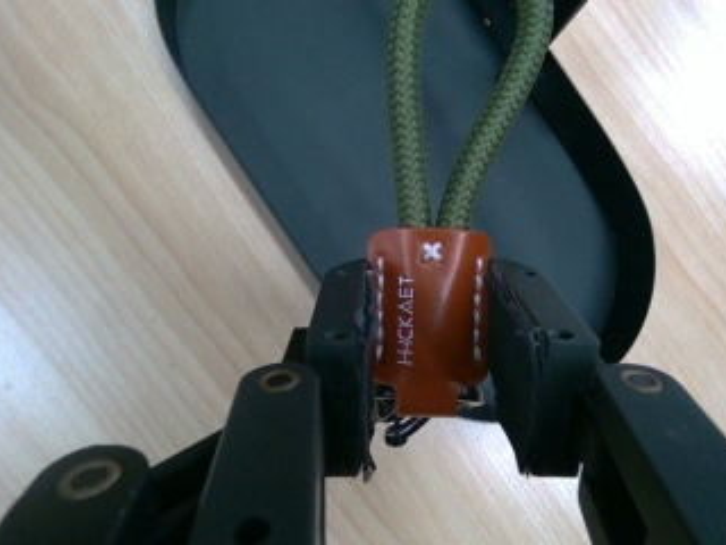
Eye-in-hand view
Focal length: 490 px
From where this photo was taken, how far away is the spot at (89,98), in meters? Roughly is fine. 0.25 m
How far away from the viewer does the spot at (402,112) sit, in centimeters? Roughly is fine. 10 cm
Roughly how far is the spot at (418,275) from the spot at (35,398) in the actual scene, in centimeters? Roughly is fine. 23 cm
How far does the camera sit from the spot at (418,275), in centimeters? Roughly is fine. 9 cm
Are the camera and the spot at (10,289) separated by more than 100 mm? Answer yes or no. yes
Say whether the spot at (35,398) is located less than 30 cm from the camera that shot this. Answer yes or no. yes
